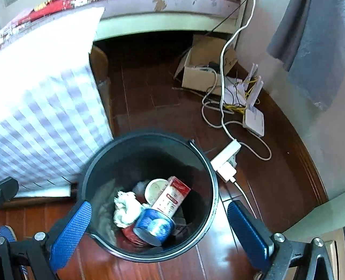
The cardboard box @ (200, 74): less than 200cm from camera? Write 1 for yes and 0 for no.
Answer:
1
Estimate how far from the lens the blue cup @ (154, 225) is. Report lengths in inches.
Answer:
Depth: 11.4in.
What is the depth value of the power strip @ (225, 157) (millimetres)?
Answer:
509mm from the camera.
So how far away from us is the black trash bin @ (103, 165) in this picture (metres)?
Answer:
Its depth is about 0.305m.
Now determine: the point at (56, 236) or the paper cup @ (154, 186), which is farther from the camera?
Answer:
The paper cup @ (154, 186).
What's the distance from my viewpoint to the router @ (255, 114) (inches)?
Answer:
About 26.4in from the camera.
